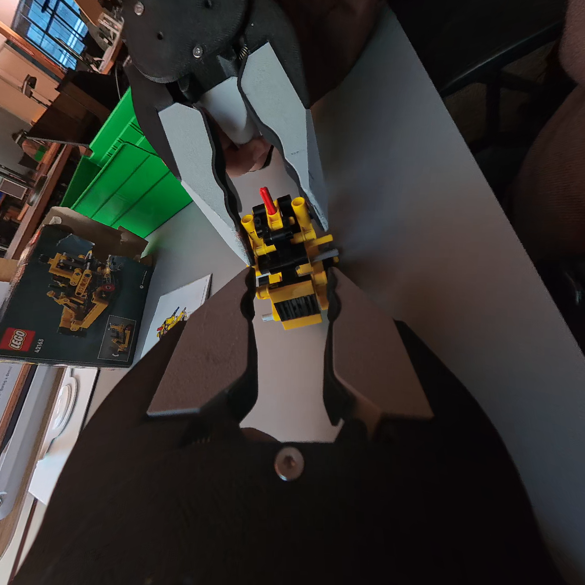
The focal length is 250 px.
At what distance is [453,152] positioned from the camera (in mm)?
154

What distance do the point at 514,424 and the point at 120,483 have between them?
0.454 feet

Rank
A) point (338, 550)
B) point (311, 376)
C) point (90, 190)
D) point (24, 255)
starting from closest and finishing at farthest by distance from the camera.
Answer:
point (338, 550) → point (311, 376) → point (24, 255) → point (90, 190)

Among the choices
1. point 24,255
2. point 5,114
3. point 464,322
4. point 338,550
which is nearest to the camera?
point 338,550

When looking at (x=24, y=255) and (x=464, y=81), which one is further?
(x=24, y=255)

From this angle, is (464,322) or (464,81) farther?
(464,81)

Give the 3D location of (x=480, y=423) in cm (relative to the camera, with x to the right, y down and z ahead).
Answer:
(4.7, 3.2, 6.1)

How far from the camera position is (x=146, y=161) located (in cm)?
29.1

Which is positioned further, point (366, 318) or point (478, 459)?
point (366, 318)

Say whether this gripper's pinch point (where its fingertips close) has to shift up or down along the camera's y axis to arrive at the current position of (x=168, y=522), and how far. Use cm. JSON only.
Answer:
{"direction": "down", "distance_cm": 5.5}

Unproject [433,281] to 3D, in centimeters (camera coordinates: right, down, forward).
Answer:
(7.9, -0.6, 13.8)

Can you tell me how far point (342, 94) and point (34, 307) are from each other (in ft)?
1.213

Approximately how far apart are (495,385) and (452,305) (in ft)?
0.133

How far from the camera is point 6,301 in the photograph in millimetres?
237

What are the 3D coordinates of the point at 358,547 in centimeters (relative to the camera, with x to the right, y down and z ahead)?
(1.1, 4.1, 4.0)

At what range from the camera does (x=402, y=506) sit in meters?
0.044

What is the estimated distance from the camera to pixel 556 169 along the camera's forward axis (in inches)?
5.23

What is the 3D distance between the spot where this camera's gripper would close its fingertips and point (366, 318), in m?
0.070

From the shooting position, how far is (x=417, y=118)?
0.583ft

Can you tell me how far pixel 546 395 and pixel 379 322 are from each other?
0.077 meters

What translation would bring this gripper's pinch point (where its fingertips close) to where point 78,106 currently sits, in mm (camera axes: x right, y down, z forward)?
(-657, -557, 602)

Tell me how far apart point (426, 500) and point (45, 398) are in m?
0.384

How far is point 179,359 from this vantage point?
77 millimetres

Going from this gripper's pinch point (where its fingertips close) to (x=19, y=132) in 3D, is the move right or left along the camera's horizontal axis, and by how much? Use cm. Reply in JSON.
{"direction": "left", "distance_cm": 495.8}

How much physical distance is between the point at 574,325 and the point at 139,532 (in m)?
0.168

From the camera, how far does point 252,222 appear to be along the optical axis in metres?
0.142

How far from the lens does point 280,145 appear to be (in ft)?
0.455
